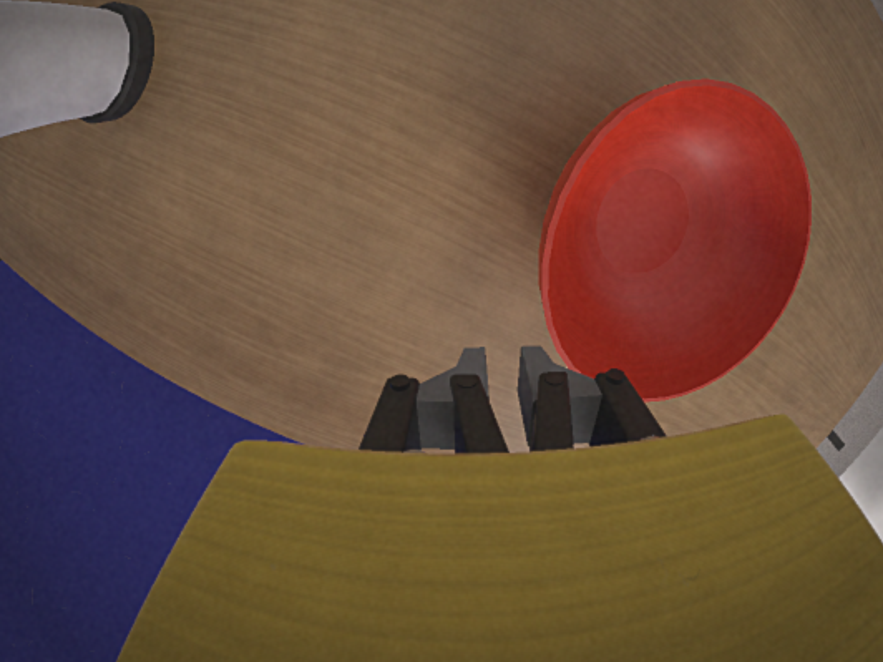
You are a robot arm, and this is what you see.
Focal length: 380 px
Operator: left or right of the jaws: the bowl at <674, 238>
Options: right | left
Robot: right
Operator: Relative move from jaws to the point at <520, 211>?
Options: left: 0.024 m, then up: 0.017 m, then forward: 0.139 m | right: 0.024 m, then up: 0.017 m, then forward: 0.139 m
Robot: right: 0.024 m, then up: 0.017 m, then forward: 0.139 m
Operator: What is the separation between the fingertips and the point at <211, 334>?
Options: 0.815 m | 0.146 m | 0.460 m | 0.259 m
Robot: 0.259 m
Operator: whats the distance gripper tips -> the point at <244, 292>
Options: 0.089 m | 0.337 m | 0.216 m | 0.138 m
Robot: 0.216 m
